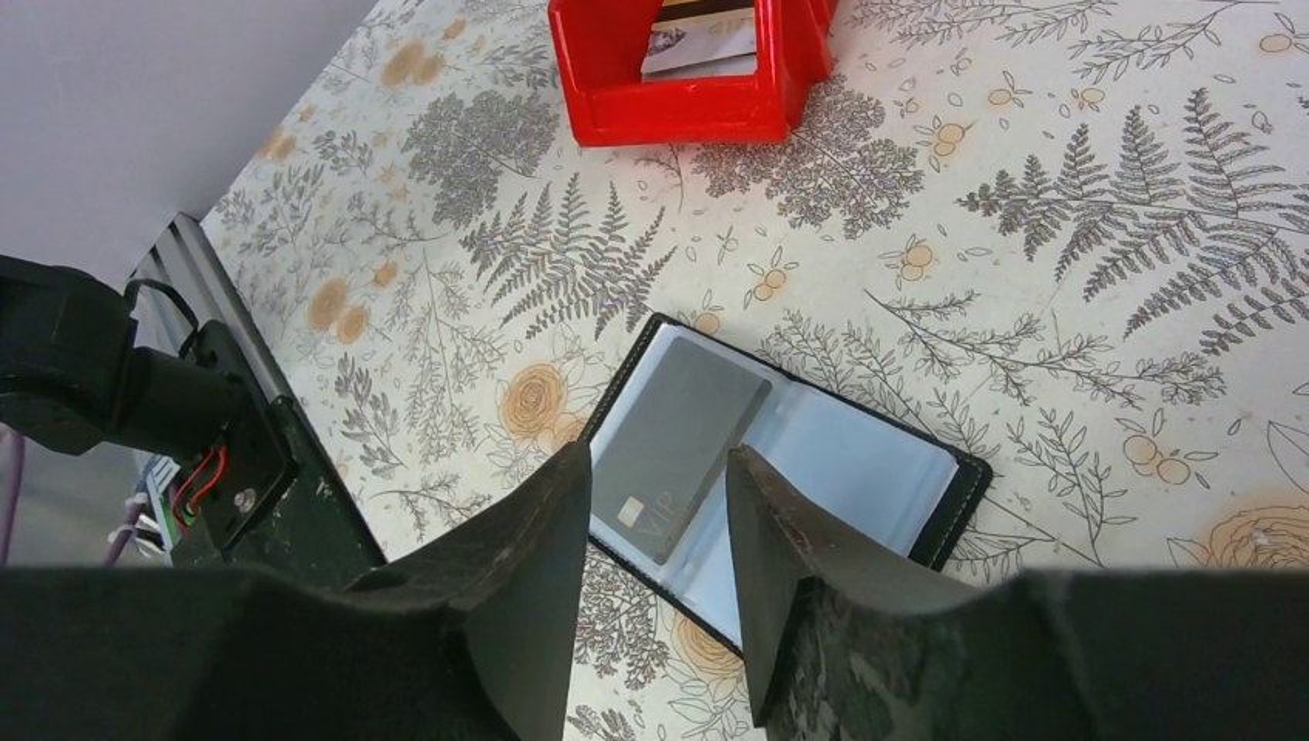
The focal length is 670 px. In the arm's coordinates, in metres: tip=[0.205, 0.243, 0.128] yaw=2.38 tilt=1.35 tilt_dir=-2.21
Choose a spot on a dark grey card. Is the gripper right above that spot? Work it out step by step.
Dark grey card: pixel (701, 394)
Where the gripper would land: (815, 553)
Error right in the image ≈ -0.039 m
Error up in the image ≈ 0.067 m
Image right, in the arm's axes = (cos(yaw), sin(yaw)) = (cos(2.38), sin(2.38)) = (-0.724, 0.690)
Image up, in the arm's axes = (-sin(yaw), cos(yaw)) = (-0.690, -0.724)
Move = error right × image right + error up × image up = -0.039 × (-0.724, 0.690) + 0.067 × (-0.690, -0.724) = (-0.018, -0.075) m
Target = tip + move = (0.205, 0.243) + (-0.018, -0.075) = (0.187, 0.168) m
Length of the move = √((-0.018)² + (-0.075)²) = 0.077 m
Lined up (within 0.02 m)? 0.077 ≥ 0.02, so no
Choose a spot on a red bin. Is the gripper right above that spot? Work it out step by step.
Red bin: pixel (738, 108)
Where the gripper would land: (815, 553)
Error right in the image ≈ -0.004 m
Error up in the image ≈ 0.188 m
Image right, in the arm's axes = (cos(yaw), sin(yaw)) = (cos(2.38), sin(2.38)) = (-0.724, 0.690)
Image up, in the arm's axes = (-sin(yaw), cos(yaw)) = (-0.690, -0.724)
Move = error right × image right + error up × image up = -0.004 × (-0.724, 0.690) + 0.188 × (-0.690, -0.724) = (-0.127, -0.139) m
Target = tip + move = (0.205, 0.243) + (-0.127, -0.139) = (0.078, 0.104) m
Length of the move = √((-0.127)² + (-0.139)²) = 0.188 m
Lined up (within 0.02 m)? 0.188 ≥ 0.02, so no
